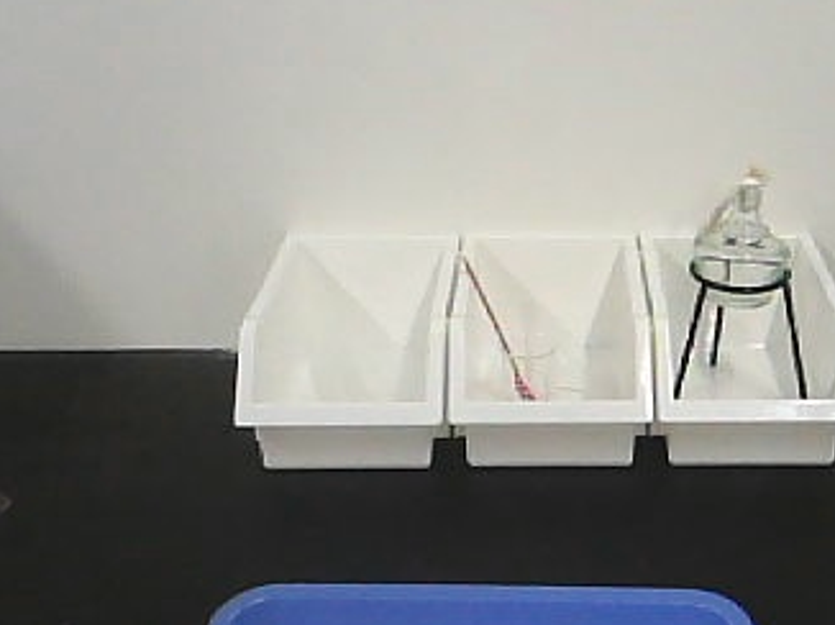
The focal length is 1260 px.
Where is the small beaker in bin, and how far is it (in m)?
(521, 370), 1.071 m
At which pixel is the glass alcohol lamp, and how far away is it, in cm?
(733, 257), 102.7 cm
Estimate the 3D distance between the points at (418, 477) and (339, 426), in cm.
7.6
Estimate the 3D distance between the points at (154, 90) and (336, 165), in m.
0.164
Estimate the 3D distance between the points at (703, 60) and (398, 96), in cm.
26.0
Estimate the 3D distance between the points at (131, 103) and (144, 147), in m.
0.039
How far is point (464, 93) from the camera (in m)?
1.074
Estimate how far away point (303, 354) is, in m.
1.140
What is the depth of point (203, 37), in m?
1.052
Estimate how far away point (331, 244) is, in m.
1.111
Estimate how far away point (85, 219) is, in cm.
112.3
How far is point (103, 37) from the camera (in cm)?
105.7
